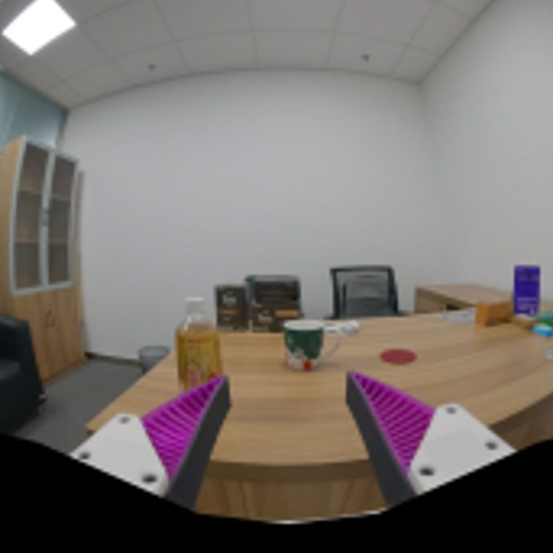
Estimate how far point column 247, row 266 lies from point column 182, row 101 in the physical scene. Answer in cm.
155.5 centimeters.

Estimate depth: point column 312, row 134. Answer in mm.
2031 millimeters.

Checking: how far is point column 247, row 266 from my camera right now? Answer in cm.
211.7 centimeters.

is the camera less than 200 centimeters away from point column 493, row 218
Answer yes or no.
Yes.

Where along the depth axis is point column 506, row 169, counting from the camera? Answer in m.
1.155 meters.

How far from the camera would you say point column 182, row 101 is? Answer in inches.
78.9 inches.

